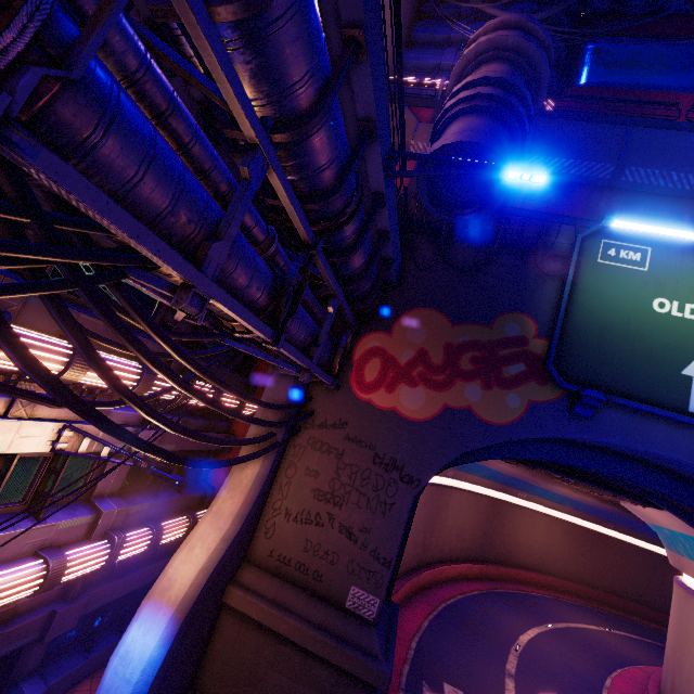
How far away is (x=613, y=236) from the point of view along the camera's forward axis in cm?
1141

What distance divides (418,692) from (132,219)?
21.1 meters

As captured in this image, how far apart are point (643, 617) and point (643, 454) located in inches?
1905

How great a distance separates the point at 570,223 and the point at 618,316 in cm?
586

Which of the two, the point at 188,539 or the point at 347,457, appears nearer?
the point at 188,539

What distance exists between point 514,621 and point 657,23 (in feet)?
154

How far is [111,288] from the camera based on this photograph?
4.23 m

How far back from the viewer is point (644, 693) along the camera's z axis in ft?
73.9

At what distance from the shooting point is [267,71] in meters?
4.32

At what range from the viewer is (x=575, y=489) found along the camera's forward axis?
38094mm

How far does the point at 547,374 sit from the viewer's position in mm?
11250

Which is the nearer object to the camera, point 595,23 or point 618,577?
point 595,23

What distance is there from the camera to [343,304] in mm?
10117

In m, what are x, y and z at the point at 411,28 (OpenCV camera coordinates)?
(5.50, -27.14, 29.59)

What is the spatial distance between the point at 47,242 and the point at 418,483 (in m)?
10.8

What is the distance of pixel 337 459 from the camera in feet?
38.6

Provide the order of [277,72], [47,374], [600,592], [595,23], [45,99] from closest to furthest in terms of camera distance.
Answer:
[45,99] → [47,374] → [277,72] → [595,23] → [600,592]

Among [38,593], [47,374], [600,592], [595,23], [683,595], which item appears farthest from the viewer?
[600,592]

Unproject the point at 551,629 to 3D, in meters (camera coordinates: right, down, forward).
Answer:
(16.51, 22.82, 28.03)

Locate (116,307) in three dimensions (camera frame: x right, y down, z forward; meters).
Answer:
(-3.48, -0.60, 5.23)

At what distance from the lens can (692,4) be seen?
21969mm

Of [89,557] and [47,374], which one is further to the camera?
[89,557]

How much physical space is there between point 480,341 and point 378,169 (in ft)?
22.7
